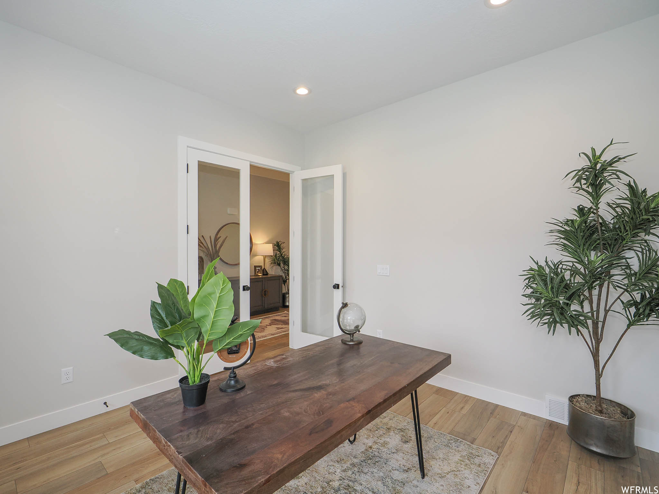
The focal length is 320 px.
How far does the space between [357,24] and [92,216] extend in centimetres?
241

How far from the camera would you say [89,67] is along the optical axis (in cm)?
249

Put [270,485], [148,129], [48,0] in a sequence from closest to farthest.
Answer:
[270,485] < [48,0] < [148,129]

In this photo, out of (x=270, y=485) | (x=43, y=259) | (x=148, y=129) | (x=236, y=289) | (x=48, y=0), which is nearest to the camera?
(x=270, y=485)

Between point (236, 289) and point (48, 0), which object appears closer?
point (48, 0)

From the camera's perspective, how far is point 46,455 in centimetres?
203

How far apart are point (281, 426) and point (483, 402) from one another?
227 cm

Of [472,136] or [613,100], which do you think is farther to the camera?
[472,136]

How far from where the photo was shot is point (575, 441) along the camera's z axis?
2082mm

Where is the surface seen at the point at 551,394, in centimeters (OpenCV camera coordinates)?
(170, 113, 246)

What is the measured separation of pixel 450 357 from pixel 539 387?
1.19 meters

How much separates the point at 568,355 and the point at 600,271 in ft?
2.64

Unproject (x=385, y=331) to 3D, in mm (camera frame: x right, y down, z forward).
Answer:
(596, 906, 3432)

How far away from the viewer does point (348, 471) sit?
1.87 meters

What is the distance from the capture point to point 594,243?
6.70ft

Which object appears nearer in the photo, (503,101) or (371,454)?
(371,454)

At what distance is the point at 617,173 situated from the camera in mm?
2172

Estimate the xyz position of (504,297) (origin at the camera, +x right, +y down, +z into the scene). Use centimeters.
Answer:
(145, 42, 267)

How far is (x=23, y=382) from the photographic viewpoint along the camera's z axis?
2.22 metres

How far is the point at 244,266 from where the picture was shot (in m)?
3.44

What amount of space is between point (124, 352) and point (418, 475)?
7.90ft

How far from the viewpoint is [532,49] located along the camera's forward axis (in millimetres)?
2428

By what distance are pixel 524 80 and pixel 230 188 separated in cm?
280
